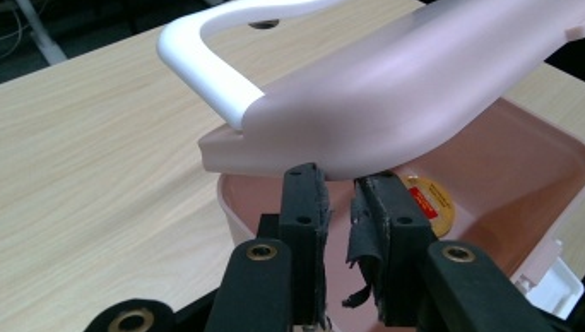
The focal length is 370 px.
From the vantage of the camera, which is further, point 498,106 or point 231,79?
point 498,106

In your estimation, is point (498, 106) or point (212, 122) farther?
point (212, 122)

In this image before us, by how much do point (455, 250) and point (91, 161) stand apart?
1.334 feet

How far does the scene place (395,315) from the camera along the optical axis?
3.08 inches

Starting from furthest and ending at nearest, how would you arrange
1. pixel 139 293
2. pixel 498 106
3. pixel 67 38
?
1. pixel 67 38
2. pixel 139 293
3. pixel 498 106

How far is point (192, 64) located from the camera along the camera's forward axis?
16.0 cm

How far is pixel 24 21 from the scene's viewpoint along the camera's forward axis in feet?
5.563

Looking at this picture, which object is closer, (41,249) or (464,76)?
(464,76)

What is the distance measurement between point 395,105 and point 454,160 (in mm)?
283

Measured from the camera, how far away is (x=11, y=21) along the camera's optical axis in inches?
68.54

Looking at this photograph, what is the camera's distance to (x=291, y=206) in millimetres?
83

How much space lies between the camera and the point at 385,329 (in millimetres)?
284

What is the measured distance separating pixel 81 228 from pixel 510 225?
0.386 meters

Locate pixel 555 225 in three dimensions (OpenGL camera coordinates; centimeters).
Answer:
(14.9, -3.3, -20.1)

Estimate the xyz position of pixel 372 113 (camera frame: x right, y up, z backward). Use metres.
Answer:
(0.018, 0.012, -0.082)

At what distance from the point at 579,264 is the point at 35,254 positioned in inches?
19.08

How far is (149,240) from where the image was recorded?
337mm

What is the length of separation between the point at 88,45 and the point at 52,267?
1.591 meters

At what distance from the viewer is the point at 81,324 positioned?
29.0cm

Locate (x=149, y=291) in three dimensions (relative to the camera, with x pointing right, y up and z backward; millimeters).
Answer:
(-117, -104, -307)

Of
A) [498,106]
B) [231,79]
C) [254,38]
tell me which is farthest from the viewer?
[254,38]

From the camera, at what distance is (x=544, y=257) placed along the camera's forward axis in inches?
7.48

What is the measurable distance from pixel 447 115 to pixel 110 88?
1.549ft
